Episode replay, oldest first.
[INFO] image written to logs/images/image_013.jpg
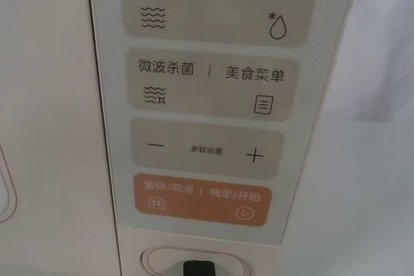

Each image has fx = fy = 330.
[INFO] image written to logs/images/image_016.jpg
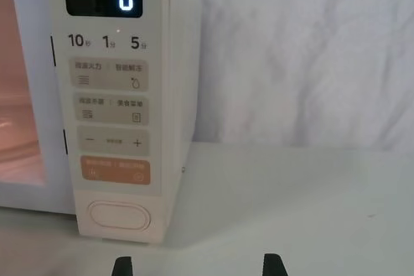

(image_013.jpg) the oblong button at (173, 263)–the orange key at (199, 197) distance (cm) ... 4.9
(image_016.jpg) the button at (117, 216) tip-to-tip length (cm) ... 5.7
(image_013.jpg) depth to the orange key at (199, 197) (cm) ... 14.2
